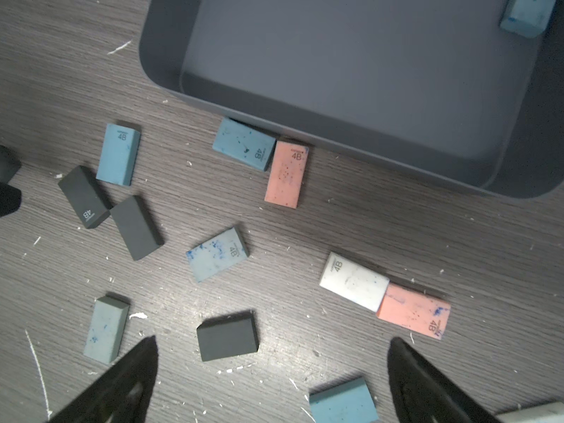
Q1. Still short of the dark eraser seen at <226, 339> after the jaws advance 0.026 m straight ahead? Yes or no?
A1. Yes

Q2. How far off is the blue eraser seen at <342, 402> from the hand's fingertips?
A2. 0.118 m

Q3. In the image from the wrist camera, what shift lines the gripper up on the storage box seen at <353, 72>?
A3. Right: 0.055 m, up: 0.096 m

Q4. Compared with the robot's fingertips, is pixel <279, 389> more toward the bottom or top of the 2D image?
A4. Bottom

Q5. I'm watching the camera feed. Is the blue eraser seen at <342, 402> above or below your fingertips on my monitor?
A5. Below

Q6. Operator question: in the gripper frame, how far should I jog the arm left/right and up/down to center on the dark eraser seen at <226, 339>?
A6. Left: 0.041 m, down: 0.074 m

